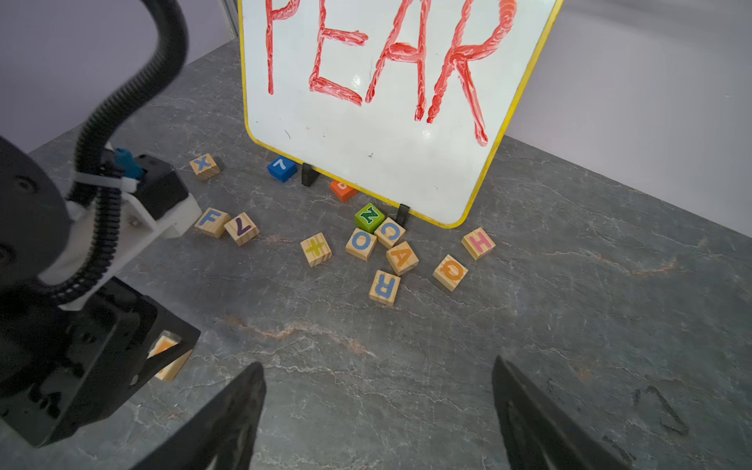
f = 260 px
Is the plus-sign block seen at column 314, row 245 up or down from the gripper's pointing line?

Shift down.

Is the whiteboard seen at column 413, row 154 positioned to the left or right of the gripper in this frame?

Right!

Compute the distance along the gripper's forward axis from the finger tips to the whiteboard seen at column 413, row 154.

About 26.0 cm.

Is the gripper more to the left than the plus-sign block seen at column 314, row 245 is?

Nope.

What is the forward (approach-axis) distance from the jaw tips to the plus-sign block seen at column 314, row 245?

22.2 cm more.

